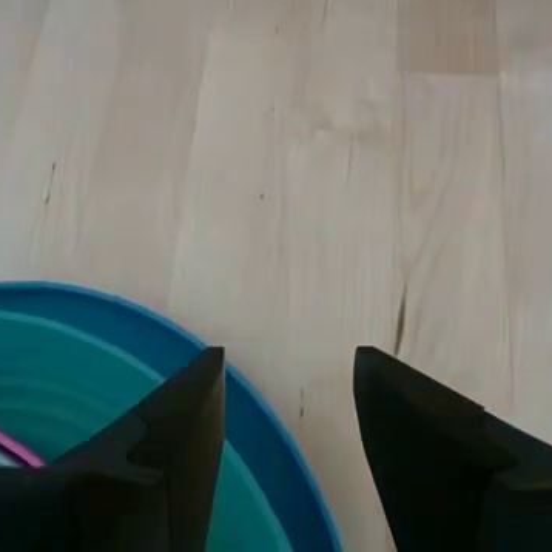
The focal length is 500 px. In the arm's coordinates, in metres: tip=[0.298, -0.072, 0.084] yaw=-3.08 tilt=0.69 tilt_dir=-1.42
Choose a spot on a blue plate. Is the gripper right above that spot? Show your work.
Blue plate: at (94, 312)
Spot straight below the gripper: (286, 407)
Gap right in the image ≈ -0.078 m
Gap up in the image ≈ 0.037 m
Image right, in the arm's axes = (cos(yaw), sin(yaw)) = (cos(-3.08), sin(-3.08)) = (-0.998, -0.062)
Image up, in the arm's axes = (-sin(yaw), cos(yaw)) = (0.062, -0.998)
Move = gap right × image right + gap up × image up = -0.078 × (-0.998, -0.062) + 0.037 × (0.062, -0.998) = (0.080, -0.032) m
Target = tip + move = (0.298, -0.072) + (0.080, -0.032) = (0.378, -0.104) m
Length of the move = √(0.080² + (-0.032)²) = 0.086 m
Lined up (within 0.02 m)? 0.086 ≥ 0.02, so no
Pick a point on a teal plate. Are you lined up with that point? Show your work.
Teal plate: at (2, 367)
Spot straight below the gripper: (286, 407)
Gap right in the image ≈ -0.109 m
Gap up in the image ≈ 0.013 m
Image right, in the arm's axes = (cos(yaw), sin(yaw)) = (cos(-3.08), sin(-3.08)) = (-0.998, -0.062)
Image up, in the arm's axes = (-sin(yaw), cos(yaw)) = (0.062, -0.998)
Move = gap right × image right + gap up × image up = -0.109 × (-0.998, -0.062) + 0.013 × (0.062, -0.998) = (0.110, -0.006) m
Target = tip + move = (0.298, -0.072) + (0.110, -0.006) = (0.408, -0.078) m
Length of the move = √(0.110² + (-0.006)²) = 0.110 m
Lined up (within 0.02 m)? 0.110 ≥ 0.02, so no
